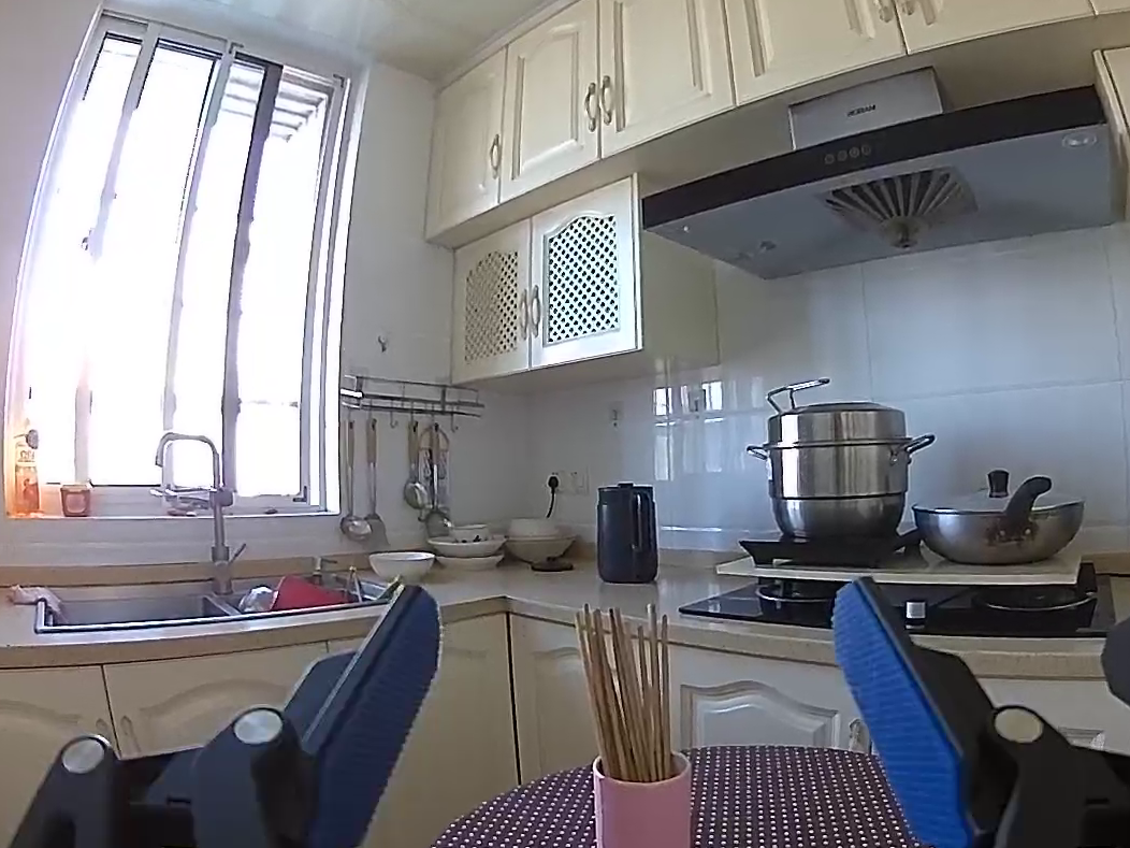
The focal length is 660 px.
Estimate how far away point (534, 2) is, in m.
1.573
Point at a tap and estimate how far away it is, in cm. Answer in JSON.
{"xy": [220, 539], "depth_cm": 121.9}
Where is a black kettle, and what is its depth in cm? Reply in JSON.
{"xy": [626, 530], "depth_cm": 145.9}
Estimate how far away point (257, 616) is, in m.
1.012
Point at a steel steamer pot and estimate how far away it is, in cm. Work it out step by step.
Pixel: (839, 471)
Endpoints: (802, 541), (857, 400)
Apparent size = √((857 − 802)² + (541 − 400)²) = 151 px
True size ≈ 26.3 cm
Distance from the camera = focal length × true size / apparent size = 660 × 26.3 / 151 = 115.0 cm
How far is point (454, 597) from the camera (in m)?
1.285
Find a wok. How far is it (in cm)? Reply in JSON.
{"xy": [1000, 525], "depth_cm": 86.0}
